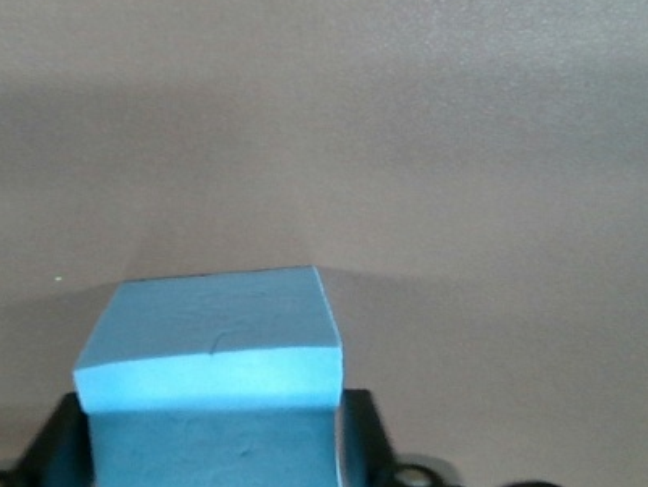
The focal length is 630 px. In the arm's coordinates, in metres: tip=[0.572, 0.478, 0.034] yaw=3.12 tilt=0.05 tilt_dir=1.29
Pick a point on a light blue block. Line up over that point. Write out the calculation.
Light blue block: pixel (210, 445)
Spot straight below the gripper: (218, 416)
Gap right in the image ≈ 0.000 m
Gap up in the image ≈ 0.005 m, ignoring height (the point only appears below the landing spot because of the viewpoint)
Image right, in the arm's axes = (cos(yaw), sin(yaw)) = (cos(3.12), sin(3.12)) = (-1.000, 0.022)
Image up, in the arm's axes = (-sin(yaw), cos(yaw)) = (-0.022, -1.000)
Move = gap right × image right + gap up × image up = 0.000 × (-1.000, 0.022) + 0.005 × (-0.022, -1.000) = (0.000, -0.005) m
New position = tip + move = (0.572, 0.478) + (0.000, -0.005) = (0.572, 0.473) m
Length of the move = √(0.000² + (-0.005)²) = 0.005 m
Already lined up (within 0.02 m)? 0.005 < 0.02, so yes
